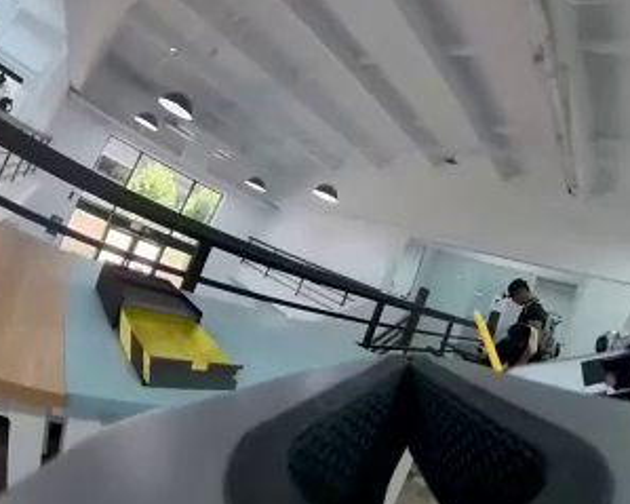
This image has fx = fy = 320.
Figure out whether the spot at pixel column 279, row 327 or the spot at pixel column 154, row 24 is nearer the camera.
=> the spot at pixel column 279, row 327
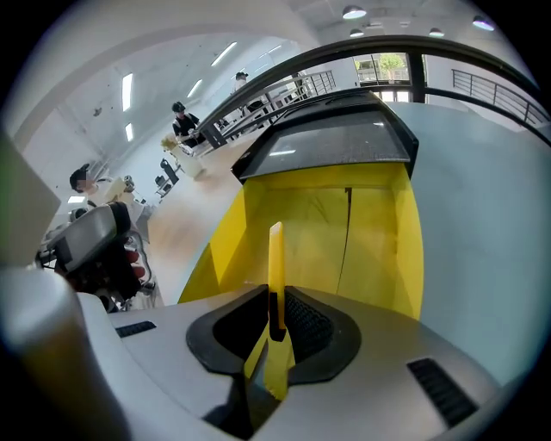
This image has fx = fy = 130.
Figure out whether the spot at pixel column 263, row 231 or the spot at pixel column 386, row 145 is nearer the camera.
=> the spot at pixel column 386, row 145
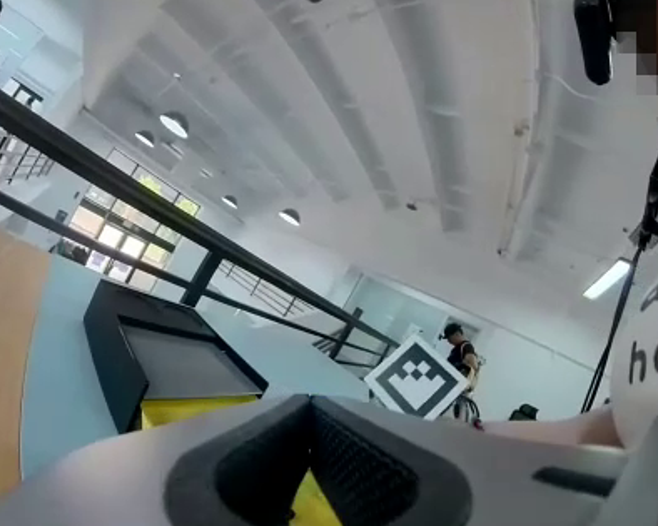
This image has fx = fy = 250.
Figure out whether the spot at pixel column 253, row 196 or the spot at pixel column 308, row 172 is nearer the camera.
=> the spot at pixel column 308, row 172
